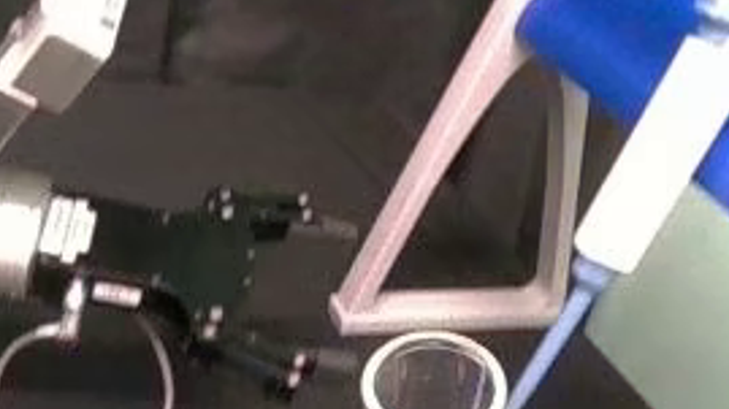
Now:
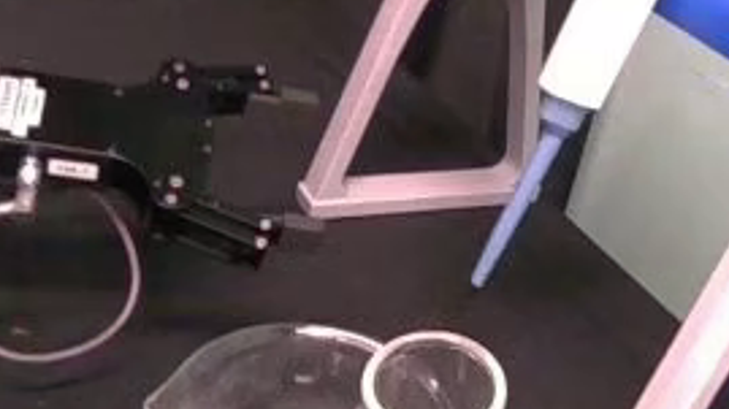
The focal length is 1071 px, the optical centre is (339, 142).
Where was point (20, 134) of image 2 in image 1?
[69, 259]
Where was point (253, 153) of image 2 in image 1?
[289, 270]
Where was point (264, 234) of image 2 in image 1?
[297, 370]
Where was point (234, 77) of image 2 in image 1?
[277, 205]
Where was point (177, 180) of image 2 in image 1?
[217, 312]
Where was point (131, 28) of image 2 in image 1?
[176, 119]
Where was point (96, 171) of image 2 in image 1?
[139, 297]
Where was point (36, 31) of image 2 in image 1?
[85, 117]
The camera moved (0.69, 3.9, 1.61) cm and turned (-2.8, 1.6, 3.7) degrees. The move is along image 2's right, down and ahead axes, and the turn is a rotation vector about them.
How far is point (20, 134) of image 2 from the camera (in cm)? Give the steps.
In image 1: (69, 259)
Lens distortion: small
Corrected for the turn = (69, 259) rotated by (2.8, -1.6, -3.7) degrees = (45, 225)
Shift in y = 225 - 134 = 91 px
Pixels from centre = 225 - 142 = 83 px
Depth = (focal length × move down - pixels from centre × move ahead) / shift = (1071 × 3.9 - 83 × 1.61) / 91 = (4176.9 - 133.63) / 91 = 4043.27 / 91 = 44.4 cm
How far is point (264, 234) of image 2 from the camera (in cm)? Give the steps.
In image 1: (297, 370)
Lens distortion: small
Corrected for the turn = (297, 370) rotated by (2.8, -1.6, -3.7) degrees = (281, 319)
Shift in y = 319 - 234 = 85 px
Pixels from centre = 319 - 142 = 177 px
Depth = (focal length × move down - pixels from centre × move ahead) / shift = (1071 × 3.9 - 177 × 1.61) / 85 = (4176.9 - 284.97) / 85 = 3891.93 / 85 = 45.8 cm
